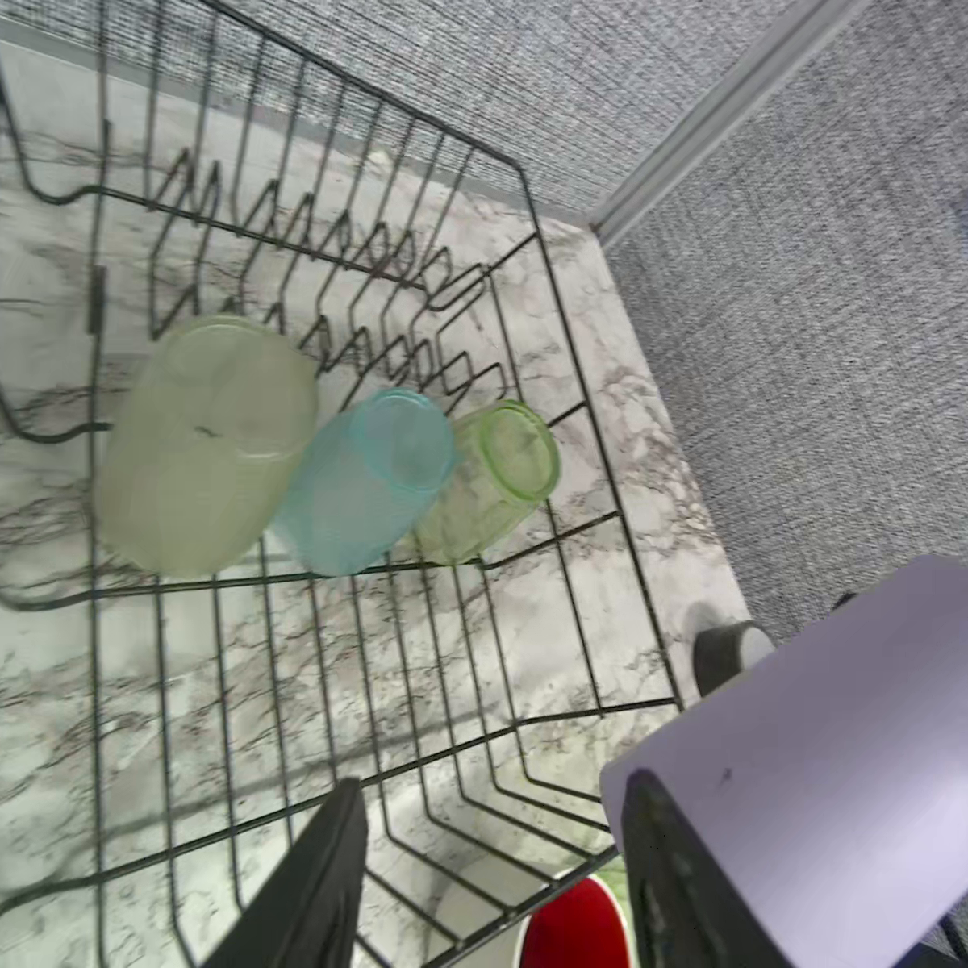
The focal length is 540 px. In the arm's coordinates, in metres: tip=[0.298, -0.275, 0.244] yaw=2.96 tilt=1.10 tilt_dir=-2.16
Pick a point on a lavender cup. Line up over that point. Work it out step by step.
Lavender cup: pixel (866, 755)
Going straight down, the gripper lands at: (184, 811)
Gap right in the picture ~ 0.104 m
Gap up in the picture ~ 0.010 m
Picture right, in the arm's axes = (cos(yaw), sin(yaw)) = (cos(2.96), sin(2.96)) = (-0.984, 0.181)
Picture up, in the arm's axes = (-sin(yaw), cos(yaw)) = (-0.181, -0.984)
Move = gap right * picture right + gap up * picture up = 0.104 * (-0.984, 0.181) + 0.010 * (-0.181, -0.984) = (-0.104, 0.009) m
Target = tip + move = (0.298, -0.275) + (-0.104, 0.009) = (0.194, -0.266) m
Length of the move = sqrt((-0.104)**2 + 0.009**2) = 0.104 m
Lined up before the move (within 0.02 m)? 0.104 >= 0.02, so no
